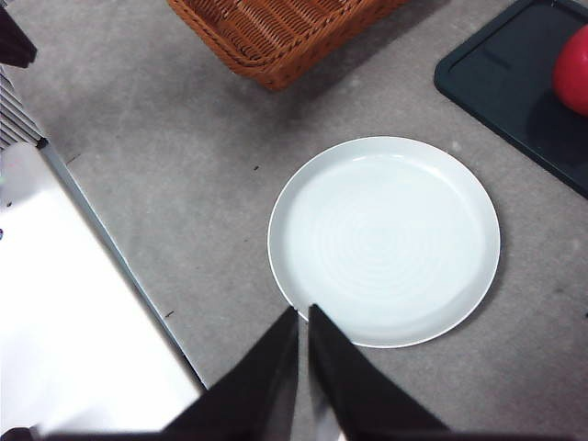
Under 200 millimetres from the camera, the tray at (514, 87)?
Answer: Nope.
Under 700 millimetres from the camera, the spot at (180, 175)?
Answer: Yep.
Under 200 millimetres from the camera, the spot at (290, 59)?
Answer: Nope.
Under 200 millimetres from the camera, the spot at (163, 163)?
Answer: Nope.
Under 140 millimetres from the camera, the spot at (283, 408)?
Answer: Yep.
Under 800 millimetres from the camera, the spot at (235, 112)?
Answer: Yep.
